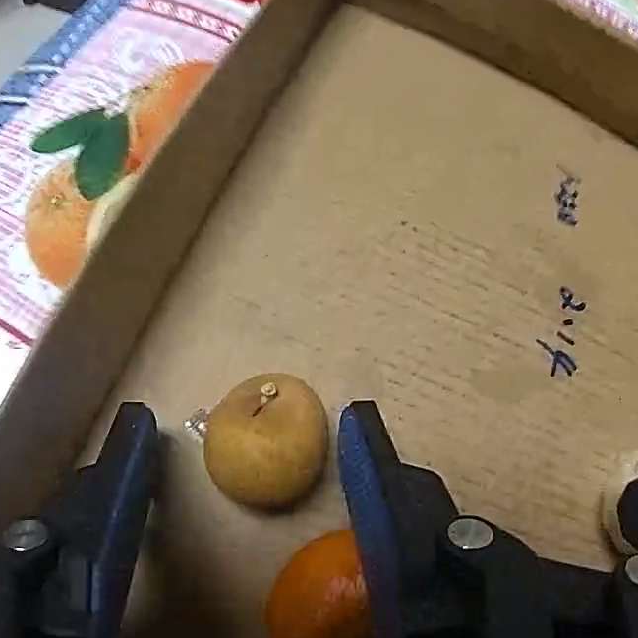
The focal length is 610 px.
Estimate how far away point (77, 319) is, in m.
0.12
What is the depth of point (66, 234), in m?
0.15
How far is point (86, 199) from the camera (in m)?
0.16
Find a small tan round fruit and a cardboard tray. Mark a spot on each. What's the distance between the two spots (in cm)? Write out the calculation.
Small tan round fruit: at (267, 440), depth ≈ 11.3 cm
Cardboard tray: at (350, 218), depth ≈ 16.3 cm
Offset across the image ≈ 5.2 cm
Depth offset = 16.3 - 11.3 = 5.0 cm
Total distance = √(offset across the image² + depth offset²) = √(5.2² + 5.0²) = 7.2 cm
